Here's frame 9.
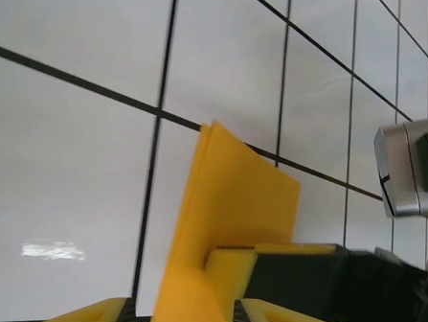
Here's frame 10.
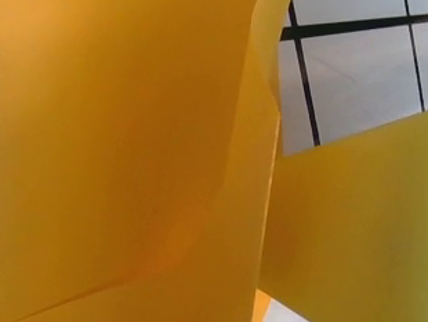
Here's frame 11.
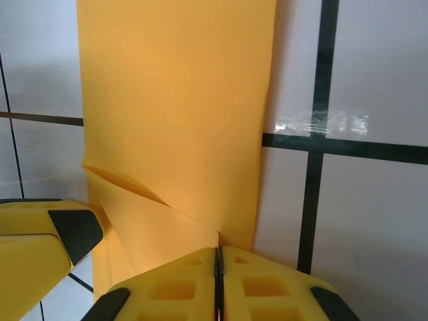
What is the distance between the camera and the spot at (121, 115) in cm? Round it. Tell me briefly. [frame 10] Looks like 11 cm.
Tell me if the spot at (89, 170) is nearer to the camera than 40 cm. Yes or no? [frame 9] yes
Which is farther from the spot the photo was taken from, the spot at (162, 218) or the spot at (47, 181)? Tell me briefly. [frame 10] The more distant is the spot at (162, 218).
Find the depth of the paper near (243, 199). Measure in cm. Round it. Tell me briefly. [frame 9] Roughly 23 cm from the viewpoint.
